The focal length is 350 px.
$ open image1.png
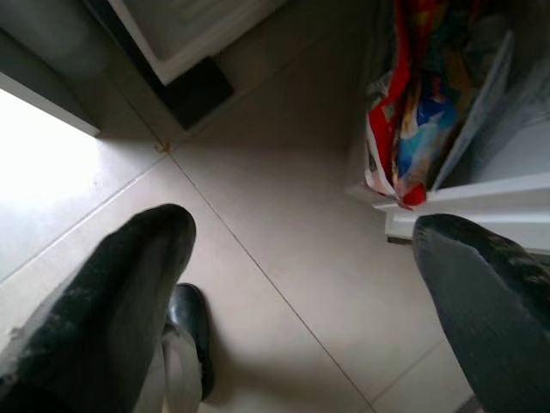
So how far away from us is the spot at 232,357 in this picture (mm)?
~622 mm
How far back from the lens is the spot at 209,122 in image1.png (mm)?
~645 mm
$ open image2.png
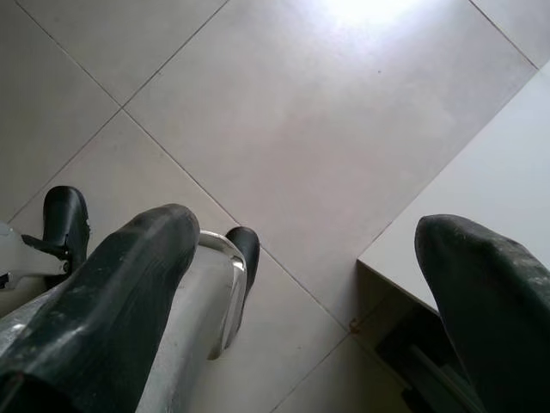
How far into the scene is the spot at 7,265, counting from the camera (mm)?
~420 mm
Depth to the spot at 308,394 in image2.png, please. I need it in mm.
~650 mm
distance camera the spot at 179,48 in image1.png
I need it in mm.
~556 mm
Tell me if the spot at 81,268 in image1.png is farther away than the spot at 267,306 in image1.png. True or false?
false
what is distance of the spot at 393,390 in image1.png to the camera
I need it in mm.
~641 mm
